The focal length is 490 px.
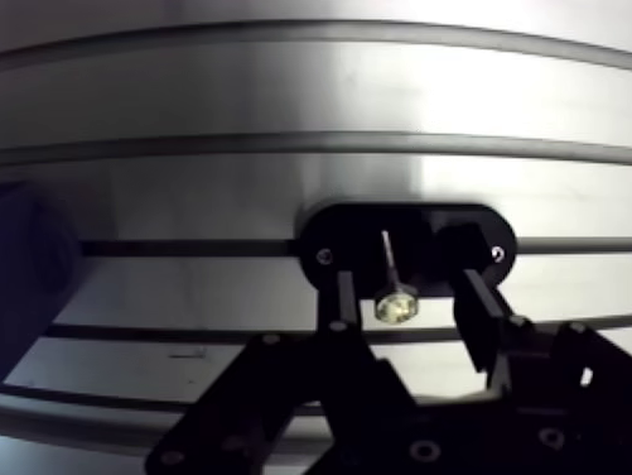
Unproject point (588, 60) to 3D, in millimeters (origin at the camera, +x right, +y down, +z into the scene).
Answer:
(136, -89, 202)

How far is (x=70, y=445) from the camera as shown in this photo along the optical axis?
0.264 m

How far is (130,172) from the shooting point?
214mm

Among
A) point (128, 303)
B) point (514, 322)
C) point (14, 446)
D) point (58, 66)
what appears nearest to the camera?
point (514, 322)

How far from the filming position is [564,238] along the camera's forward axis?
0.230m

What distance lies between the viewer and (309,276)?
8.64 inches

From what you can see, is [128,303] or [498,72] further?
[128,303]

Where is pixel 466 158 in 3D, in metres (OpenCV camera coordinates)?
(0.069, -0.036, 0.214)

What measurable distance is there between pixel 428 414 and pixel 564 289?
18.5cm

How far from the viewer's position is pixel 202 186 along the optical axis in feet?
0.714

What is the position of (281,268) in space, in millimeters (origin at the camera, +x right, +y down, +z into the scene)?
(-16, 15, 232)

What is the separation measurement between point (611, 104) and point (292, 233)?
0.173 m

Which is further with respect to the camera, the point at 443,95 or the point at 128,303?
the point at 128,303

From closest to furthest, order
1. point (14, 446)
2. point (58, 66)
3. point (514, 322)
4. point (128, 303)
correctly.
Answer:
point (514, 322) → point (58, 66) → point (128, 303) → point (14, 446)

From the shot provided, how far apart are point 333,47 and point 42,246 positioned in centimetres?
16.8

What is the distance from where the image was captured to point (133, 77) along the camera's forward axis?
19.9cm

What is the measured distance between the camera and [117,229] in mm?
224

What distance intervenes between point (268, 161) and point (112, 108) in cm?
7.7

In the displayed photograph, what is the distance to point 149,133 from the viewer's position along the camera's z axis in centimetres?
20.8

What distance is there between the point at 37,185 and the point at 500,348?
0.220 m

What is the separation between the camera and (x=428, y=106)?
20.6 centimetres

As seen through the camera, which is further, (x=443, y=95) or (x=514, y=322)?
(x=443, y=95)

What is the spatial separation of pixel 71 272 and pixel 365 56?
0.175 m
